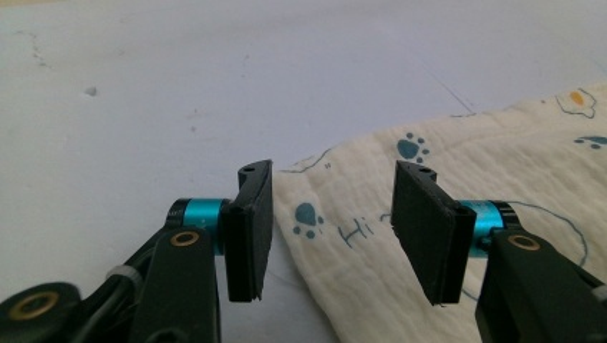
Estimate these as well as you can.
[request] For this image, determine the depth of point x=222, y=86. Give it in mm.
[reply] 171 mm
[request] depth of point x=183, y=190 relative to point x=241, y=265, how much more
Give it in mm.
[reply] 61 mm
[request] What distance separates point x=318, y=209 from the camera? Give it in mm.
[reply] 114 mm
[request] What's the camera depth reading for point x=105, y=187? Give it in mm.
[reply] 130 mm
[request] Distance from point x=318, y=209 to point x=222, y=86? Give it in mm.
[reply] 97 mm
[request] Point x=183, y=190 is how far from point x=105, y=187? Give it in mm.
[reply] 32 mm
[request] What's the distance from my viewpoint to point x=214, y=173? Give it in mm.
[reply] 140 mm
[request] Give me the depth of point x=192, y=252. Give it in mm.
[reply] 62 mm
